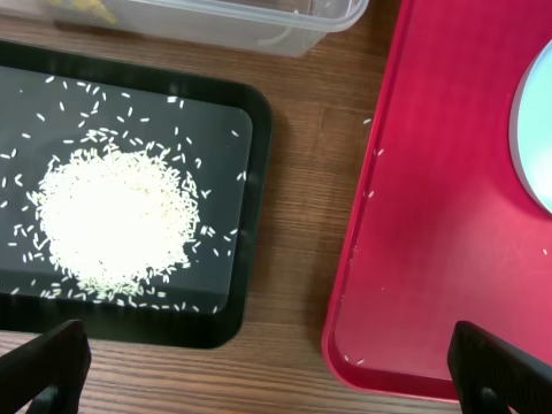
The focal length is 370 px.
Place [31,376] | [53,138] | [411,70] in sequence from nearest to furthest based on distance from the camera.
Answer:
1. [31,376]
2. [53,138]
3. [411,70]

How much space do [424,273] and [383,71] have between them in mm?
174

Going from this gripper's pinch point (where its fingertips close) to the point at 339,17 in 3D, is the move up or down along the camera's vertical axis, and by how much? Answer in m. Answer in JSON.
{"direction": "up", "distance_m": 0.131}

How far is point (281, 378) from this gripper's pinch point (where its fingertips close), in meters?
0.251

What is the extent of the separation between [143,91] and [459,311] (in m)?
0.323

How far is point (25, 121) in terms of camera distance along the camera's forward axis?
264 millimetres

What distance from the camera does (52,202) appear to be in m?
0.272

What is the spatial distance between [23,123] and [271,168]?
0.183 metres

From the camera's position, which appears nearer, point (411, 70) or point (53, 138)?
point (53, 138)

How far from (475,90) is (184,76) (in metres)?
0.237

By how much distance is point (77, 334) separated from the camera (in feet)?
0.296

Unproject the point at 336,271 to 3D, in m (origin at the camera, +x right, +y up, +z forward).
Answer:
(0.051, -0.055, 0.314)

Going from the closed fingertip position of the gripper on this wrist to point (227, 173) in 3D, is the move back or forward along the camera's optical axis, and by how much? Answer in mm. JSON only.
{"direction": "forward", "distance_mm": 194}

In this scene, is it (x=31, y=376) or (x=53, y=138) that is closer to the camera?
(x=31, y=376)

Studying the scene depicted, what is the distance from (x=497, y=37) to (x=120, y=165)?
322 millimetres

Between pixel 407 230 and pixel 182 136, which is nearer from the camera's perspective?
pixel 182 136

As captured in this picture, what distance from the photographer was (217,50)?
0.920ft

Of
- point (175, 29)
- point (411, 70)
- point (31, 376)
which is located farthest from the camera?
point (411, 70)

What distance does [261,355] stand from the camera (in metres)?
0.314

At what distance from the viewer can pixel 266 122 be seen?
0.280 meters

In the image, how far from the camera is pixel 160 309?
11.60 inches

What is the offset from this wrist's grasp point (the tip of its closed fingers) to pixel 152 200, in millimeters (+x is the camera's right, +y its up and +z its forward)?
(-92, 39, 188)

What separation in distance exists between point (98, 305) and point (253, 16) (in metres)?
0.236

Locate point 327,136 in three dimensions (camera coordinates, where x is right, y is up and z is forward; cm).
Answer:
(4.1, 5.7, 30.0)

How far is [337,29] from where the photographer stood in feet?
0.642

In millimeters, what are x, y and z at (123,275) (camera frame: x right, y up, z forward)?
(-118, -53, 287)

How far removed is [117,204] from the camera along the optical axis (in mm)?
279
